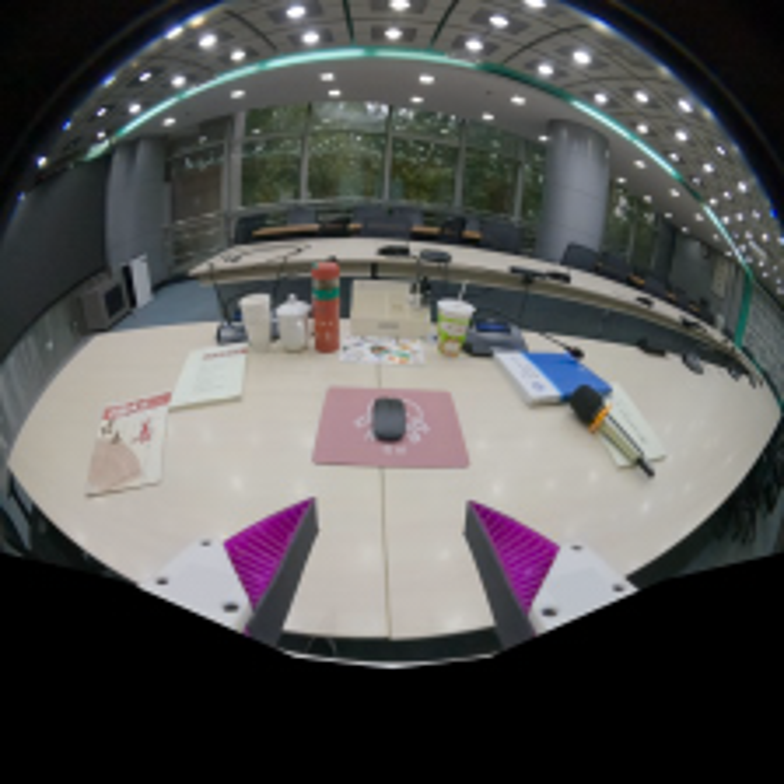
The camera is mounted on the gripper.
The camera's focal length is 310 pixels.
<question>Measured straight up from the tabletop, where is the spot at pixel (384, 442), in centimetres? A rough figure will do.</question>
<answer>Measured up from the tabletop, the spot at pixel (384, 442) is at 0 cm.</answer>
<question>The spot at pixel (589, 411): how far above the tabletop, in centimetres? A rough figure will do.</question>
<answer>Relative to the tabletop, the height of the spot at pixel (589, 411) is 4 cm.</answer>
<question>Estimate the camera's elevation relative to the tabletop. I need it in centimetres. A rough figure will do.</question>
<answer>The camera is 38 cm above the tabletop.</answer>
